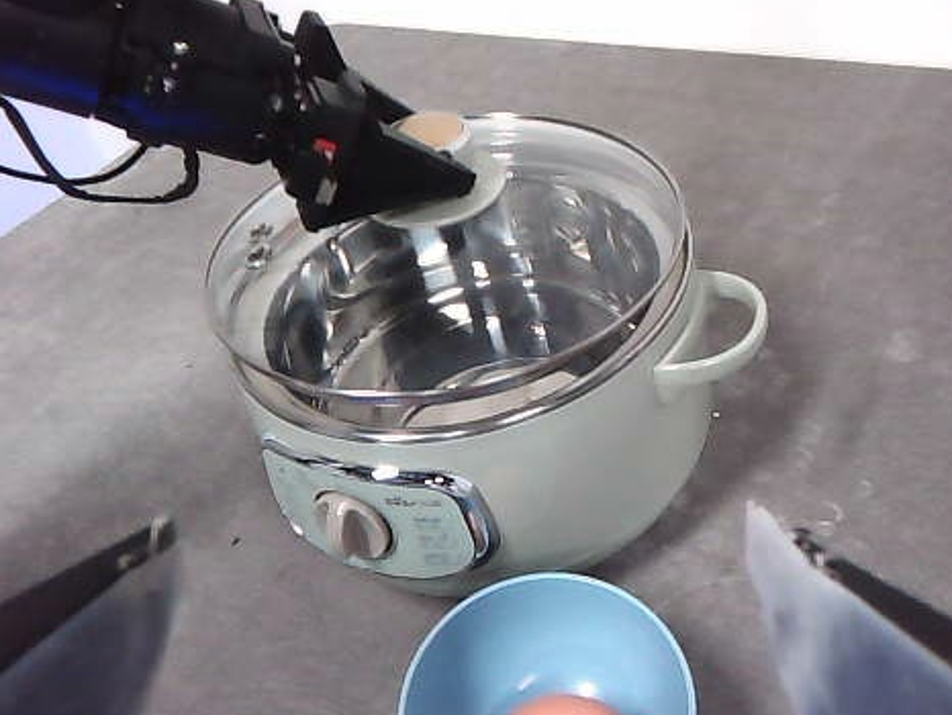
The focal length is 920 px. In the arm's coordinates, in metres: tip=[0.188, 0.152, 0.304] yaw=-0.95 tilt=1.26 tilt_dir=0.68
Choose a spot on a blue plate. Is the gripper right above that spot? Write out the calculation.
Blue plate: pixel (481, 666)
Where the gripper would land: below the image
Error right in the image ≈ -0.038 m
Error up in the image ≈ 0.149 m
Image right, in the arm's axes = (cos(yaw), sin(yaw)) = (cos(-0.95), sin(-0.95)) = (0.582, -0.813)
Image up, in the arm's axes = (-sin(yaw), cos(yaw)) = (0.813, 0.582)
Move = error right × image right + error up × image up = -0.038 × (0.582, -0.813) + 0.149 × (0.813, 0.582) = (0.099, 0.118) m
New position = tip + move = (0.188, 0.152) + (0.099, 0.118) = (0.287, 0.270) m
Length of the move = √(0.099² + 0.118²) = 0.154 m
Lined up (within 0.02 m)? 0.154 ≥ 0.02, so no
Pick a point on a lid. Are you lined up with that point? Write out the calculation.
Lid: pixel (558, 229)
Where the gripper would land: below the image
Error right in the image ≈ 0.021 m
Error up in the image ≈ 0.366 m
Image right, in the arm's axes = (cos(yaw), sin(yaw)) = (cos(-0.95), sin(-0.95)) = (0.582, -0.813)
Image up, in the arm's axes = (-sin(yaw), cos(yaw)) = (0.813, 0.582)
Move = error right × image right + error up × image up = 0.021 × (0.582, -0.813) + 0.366 × (0.813, 0.582) = (0.310, 0.196) m
New position = tip + move = (0.188, 0.152) + (0.310, 0.196) = (0.498, 0.348) m
Length of the move = √(0.310² + 0.196²) = 0.367 m
Lined up (within 0.02 m)? 0.367 ≥ 0.02, so no
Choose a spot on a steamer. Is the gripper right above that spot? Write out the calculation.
Steamer: pixel (599, 472)
Where the gripper would land: below the image
Error right in the image ≈ 0.025 m
Error up in the image ≈ 0.201 m
Image right, in the arm's axes = (cos(yaw), sin(yaw)) = (cos(-0.95), sin(-0.95)) = (0.582, -0.813)
Image up, in the arm's axes = (-sin(yaw), cos(yaw)) = (0.813, 0.582)
Move = error right × image right + error up × image up = 0.025 × (0.582, -0.813) + 0.201 × (0.813, 0.582) = (0.178, 0.097) m
New position = tip + move = (0.188, 0.152) + (0.178, 0.097) = (0.366, 0.249) m
Length of the move = √(0.178² + 0.097²) = 0.203 m
Lined up (within 0.02 m)? 0.203 ≥ 0.02, so no
